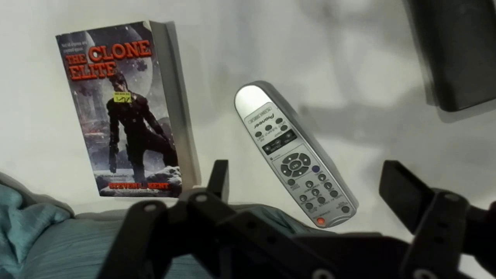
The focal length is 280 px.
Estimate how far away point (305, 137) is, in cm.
26.7
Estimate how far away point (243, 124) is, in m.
0.27
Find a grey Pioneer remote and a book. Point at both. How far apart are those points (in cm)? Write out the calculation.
Grey Pioneer remote: pixel (300, 162), depth ≈ 26.8 cm
Book: pixel (121, 59), depth ≈ 26.2 cm
Difference across the image ≈ 19.2 cm
Depth difference = 26.8 - 26.2 = 0.6 cm
Total distance = sqrt(difference across the image^2 + depth difference^2) = sqrt(19.2^2 + 0.6^2) = 19.2 cm
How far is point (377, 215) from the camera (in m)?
0.29
